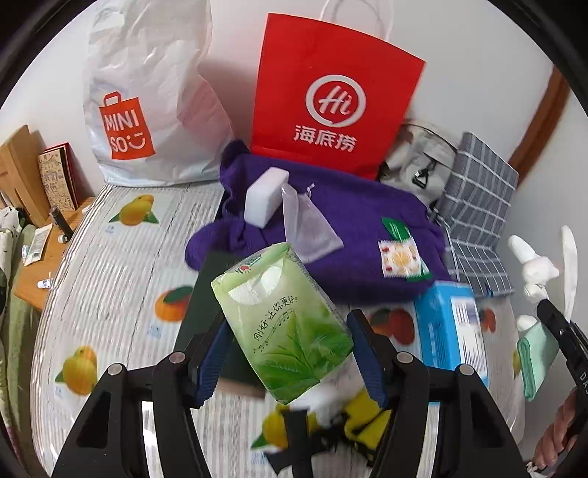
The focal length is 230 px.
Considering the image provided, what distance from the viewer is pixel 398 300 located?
0.905 ft

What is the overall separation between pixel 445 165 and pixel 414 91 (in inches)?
6.33

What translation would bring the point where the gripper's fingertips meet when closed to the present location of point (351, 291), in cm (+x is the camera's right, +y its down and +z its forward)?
(7.0, 0.7, 12.0)

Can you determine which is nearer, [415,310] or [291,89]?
[291,89]

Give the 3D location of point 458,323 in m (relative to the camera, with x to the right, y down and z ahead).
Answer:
(0.207, 0.084, 0.214)

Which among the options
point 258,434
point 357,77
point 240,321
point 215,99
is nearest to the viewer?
point 240,321

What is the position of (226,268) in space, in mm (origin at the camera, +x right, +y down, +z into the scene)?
(-57, 12, 195)

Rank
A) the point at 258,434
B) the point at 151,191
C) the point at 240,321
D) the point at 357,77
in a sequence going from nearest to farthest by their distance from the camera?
the point at 240,321
the point at 258,434
the point at 357,77
the point at 151,191

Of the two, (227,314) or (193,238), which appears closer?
(227,314)

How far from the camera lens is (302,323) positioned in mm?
104

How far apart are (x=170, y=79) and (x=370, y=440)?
1.423 ft

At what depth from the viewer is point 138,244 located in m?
0.253

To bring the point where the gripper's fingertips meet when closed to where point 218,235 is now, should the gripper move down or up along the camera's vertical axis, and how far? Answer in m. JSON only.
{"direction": "up", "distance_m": 0.057}

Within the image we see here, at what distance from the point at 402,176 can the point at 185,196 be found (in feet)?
1.257

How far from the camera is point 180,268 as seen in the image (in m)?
0.250

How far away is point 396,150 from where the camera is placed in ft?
1.171

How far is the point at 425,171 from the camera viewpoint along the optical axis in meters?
0.349

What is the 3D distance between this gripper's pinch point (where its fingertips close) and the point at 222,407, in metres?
0.140

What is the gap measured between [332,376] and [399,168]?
37.0 centimetres

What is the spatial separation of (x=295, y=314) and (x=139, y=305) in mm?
209

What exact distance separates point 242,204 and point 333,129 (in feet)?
0.584

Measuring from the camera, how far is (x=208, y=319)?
0.549 ft

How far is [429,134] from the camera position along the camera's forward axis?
0.986 ft

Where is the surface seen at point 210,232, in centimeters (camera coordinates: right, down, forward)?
(-8.9, -2.6, 24.0)

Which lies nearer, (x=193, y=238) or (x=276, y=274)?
(x=276, y=274)

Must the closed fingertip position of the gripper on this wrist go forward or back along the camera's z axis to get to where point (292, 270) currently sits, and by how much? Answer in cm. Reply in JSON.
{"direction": "back", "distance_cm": 2.2}

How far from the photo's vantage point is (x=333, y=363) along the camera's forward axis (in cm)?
10.2
